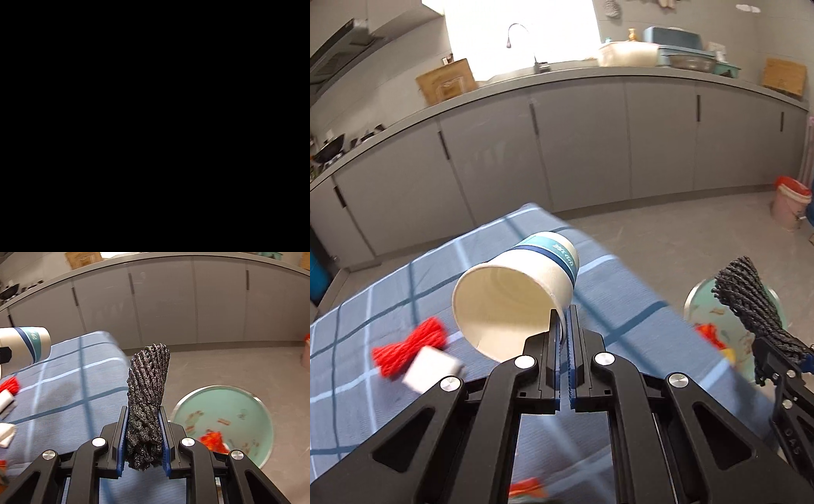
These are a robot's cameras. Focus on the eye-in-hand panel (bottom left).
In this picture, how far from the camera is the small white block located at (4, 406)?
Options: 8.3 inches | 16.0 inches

8.3 inches

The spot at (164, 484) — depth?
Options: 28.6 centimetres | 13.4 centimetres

13.4 centimetres

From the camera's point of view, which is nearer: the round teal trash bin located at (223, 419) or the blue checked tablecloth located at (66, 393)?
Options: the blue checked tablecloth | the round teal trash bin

the blue checked tablecloth

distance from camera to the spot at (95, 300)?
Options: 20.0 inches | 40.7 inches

40.7 inches

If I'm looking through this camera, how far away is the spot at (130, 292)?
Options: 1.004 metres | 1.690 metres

1.004 metres

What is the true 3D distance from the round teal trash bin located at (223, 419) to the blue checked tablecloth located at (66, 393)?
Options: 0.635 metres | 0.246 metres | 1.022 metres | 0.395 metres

0.395 metres

